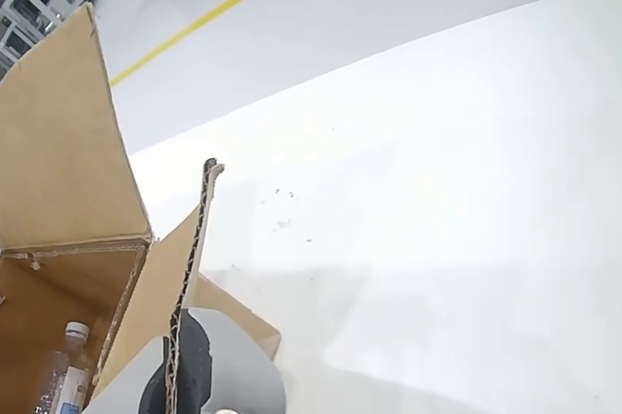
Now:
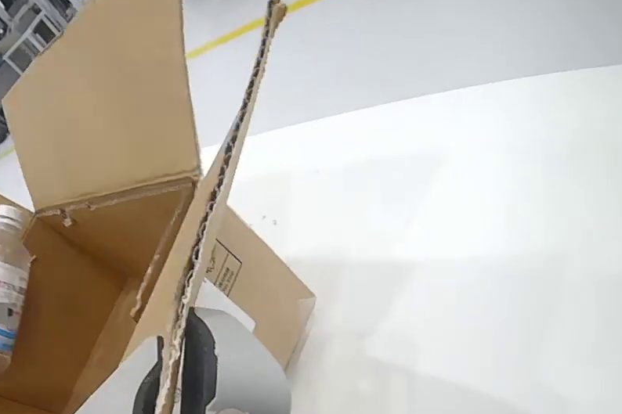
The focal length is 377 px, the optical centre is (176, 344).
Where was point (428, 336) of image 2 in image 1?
[505, 303]
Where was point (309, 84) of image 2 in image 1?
[294, 55]
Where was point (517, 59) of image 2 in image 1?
out of view
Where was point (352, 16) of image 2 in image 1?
out of view
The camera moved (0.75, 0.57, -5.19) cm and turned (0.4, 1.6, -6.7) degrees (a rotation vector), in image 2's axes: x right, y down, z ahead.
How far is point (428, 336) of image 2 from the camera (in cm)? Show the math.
Match in image 1: (505, 303)
Lens distortion: too large to triangulate
Estimated depth ≈ 27.6 cm
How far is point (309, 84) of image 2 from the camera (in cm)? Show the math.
Match in image 1: (294, 55)
Lens distortion: too large to triangulate
Estimated depth ≈ 145.6 cm
